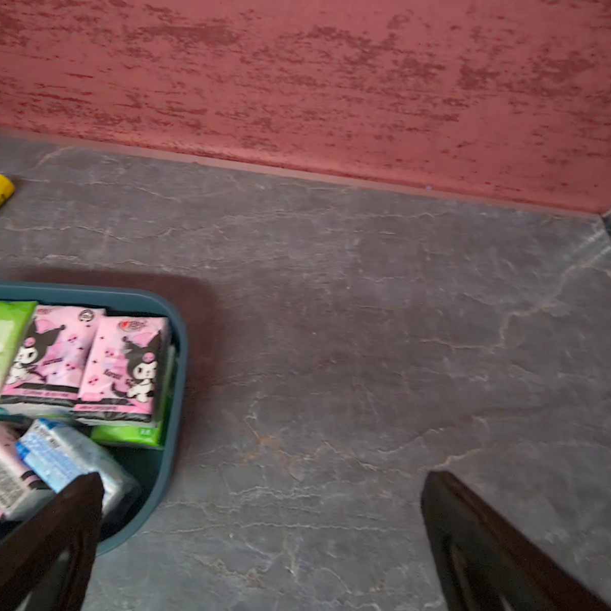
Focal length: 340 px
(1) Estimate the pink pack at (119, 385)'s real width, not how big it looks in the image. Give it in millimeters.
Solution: 54
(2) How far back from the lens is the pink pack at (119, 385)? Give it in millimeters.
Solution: 239
